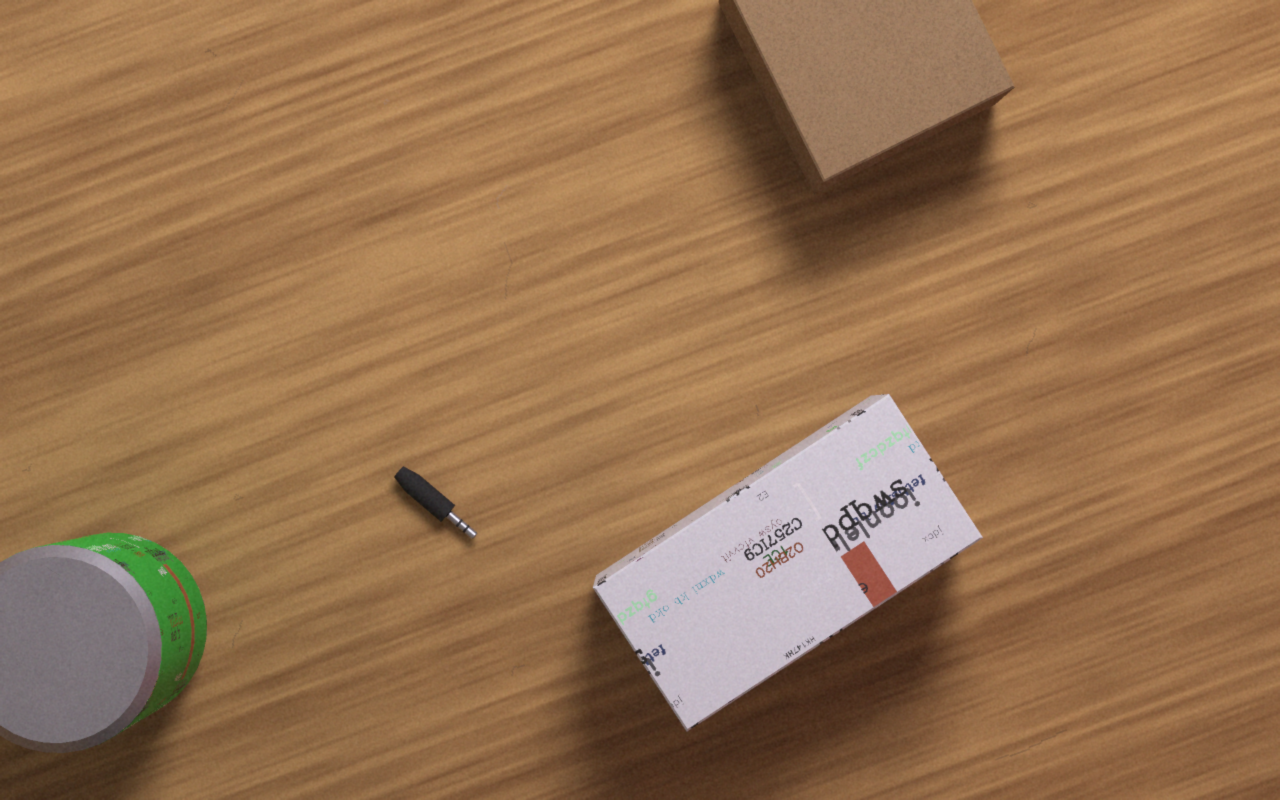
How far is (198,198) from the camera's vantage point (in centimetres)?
107.1

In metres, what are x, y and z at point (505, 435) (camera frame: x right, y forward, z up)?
(-0.053, 1.070, -0.014)

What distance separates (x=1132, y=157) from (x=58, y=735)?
468 millimetres

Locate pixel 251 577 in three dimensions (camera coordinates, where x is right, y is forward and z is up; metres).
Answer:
(-0.153, 1.070, -0.070)

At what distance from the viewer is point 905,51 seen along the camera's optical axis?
1.012m

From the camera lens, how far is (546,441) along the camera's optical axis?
1.070m

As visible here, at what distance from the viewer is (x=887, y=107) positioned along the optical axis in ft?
3.320

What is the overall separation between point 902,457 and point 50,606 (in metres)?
0.311

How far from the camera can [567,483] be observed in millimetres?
1070

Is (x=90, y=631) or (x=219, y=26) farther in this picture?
(x=219, y=26)

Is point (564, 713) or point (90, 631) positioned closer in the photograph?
point (90, 631)

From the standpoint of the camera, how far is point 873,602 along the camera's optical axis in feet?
3.249

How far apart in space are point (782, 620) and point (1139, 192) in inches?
9.15

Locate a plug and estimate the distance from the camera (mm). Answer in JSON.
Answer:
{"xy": [431, 499], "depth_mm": 1061}

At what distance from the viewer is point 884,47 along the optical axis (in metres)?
1.012

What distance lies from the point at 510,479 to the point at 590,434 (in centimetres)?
3.6

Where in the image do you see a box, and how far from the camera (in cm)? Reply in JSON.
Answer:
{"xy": [785, 559], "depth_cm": 99.0}

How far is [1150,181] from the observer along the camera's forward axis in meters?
1.071
